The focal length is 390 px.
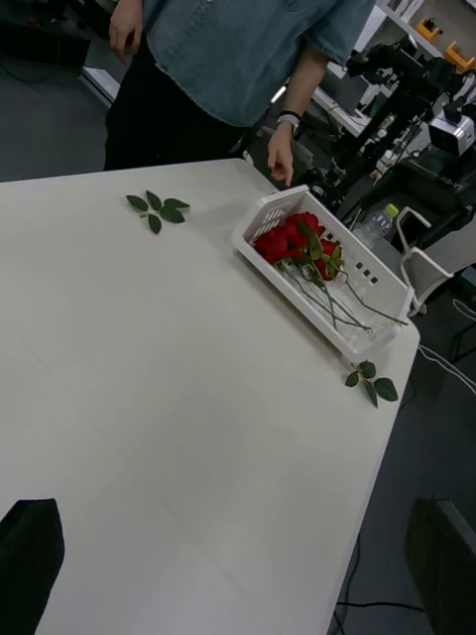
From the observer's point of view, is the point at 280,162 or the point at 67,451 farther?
the point at 280,162

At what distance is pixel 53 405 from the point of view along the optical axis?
0.422 meters

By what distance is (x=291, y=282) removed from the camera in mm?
834

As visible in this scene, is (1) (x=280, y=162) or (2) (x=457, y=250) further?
(2) (x=457, y=250)

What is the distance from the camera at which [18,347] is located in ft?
1.443

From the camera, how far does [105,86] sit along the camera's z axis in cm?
245.2

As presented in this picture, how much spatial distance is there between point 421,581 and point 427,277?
1.957 metres

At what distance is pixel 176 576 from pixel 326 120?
3.746 m

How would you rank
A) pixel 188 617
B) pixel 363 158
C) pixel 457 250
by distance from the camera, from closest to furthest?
pixel 188 617 < pixel 363 158 < pixel 457 250

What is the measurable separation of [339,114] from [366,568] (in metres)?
2.659

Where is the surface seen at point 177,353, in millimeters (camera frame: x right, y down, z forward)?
(-84, 52, 559)

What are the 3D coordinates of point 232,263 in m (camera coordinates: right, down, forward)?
(-0.007, -0.109, 0.779)

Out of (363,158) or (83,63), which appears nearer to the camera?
(363,158)

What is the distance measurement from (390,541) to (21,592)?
1.917 m

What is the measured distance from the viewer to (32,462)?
378mm

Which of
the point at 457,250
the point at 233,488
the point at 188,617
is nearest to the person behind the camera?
the point at 188,617

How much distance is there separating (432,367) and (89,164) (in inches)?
101.99

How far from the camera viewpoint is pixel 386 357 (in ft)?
2.896

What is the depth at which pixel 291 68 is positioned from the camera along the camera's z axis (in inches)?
40.89

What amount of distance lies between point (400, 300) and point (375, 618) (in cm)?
122.7

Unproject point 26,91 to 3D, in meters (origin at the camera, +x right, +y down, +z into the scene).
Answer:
(-1.135, -1.226, 2.083)

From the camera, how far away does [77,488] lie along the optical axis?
385 mm

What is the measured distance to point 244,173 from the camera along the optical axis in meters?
1.087
